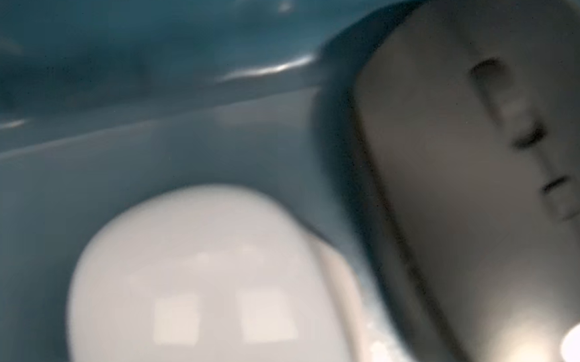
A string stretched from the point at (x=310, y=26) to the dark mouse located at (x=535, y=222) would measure 5.6 centimeters.
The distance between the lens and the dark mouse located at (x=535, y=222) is 9.7 centimeters.
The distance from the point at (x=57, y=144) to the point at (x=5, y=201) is 1.8 centimeters.
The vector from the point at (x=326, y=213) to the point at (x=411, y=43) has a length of 4.0 centimeters.
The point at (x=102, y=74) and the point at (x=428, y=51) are 6.7 centimeters apart.
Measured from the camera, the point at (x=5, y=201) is 9.4 centimeters away.
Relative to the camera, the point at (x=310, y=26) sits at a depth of 9.5 centimeters.
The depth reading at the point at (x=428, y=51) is 9.9 centimeters.
